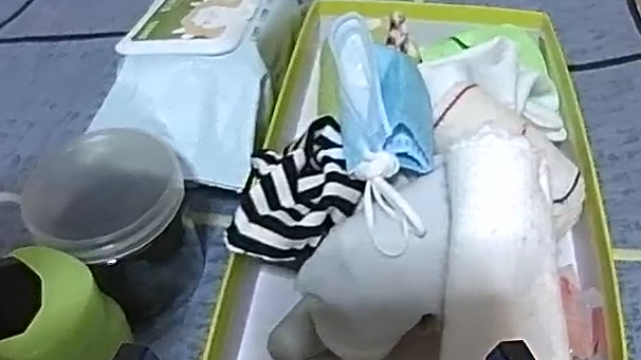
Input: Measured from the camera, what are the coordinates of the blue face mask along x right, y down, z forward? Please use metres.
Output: (0.025, -0.037, 0.259)
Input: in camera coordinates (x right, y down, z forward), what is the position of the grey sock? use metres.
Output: (0.020, 0.037, 0.231)
